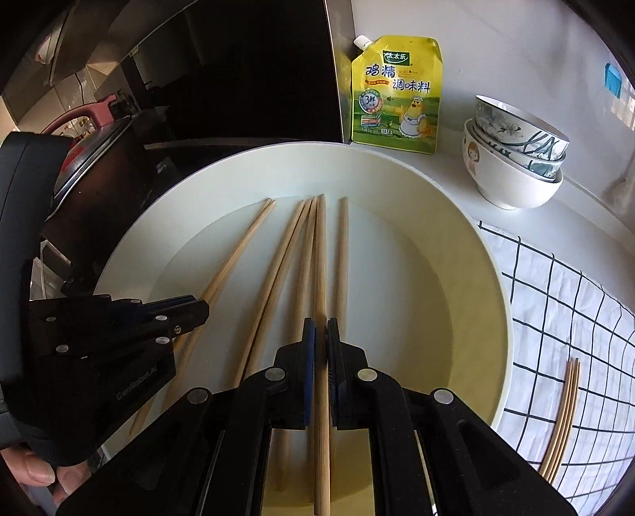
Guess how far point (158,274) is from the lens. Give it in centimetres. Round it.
The depth of point (158,274) is 20 cm.
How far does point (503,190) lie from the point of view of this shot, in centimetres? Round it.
The camera is separated from point (503,190) by 19 cm.
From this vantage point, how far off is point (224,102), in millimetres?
The camera is separated from point (224,102) by 313 mm.
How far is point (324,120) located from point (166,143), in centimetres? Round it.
Taking depth into account, point (324,120) and point (166,143) are 45 cm apart.
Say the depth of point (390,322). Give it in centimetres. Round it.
Point (390,322) has a depth from the camera of 16 cm.
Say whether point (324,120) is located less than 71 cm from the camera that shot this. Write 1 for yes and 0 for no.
1
